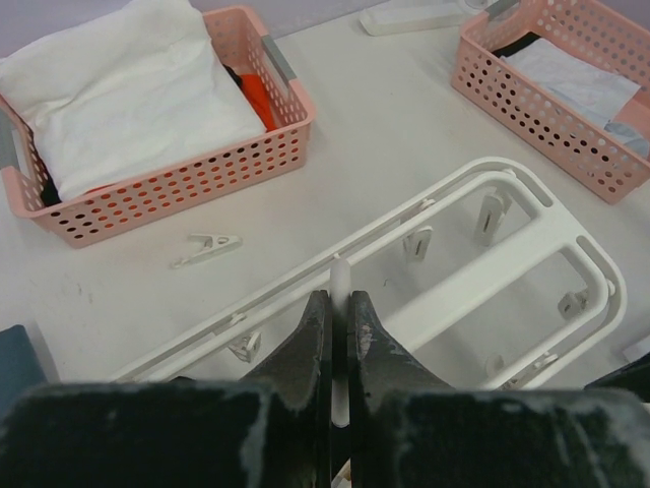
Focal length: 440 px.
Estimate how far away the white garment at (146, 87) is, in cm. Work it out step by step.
Physical size ≈ 20.7 cm
Edge pixels: (34, 134), (217, 59)
Size in the image = sqrt((217 - 34)^2 + (134 - 59)^2) = 198 px
Distance = focal length * physical size / size in the image = 440 * 20.7 / 198 = 46.0 cm
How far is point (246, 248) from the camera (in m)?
0.47
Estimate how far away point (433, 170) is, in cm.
53.9
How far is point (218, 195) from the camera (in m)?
0.49
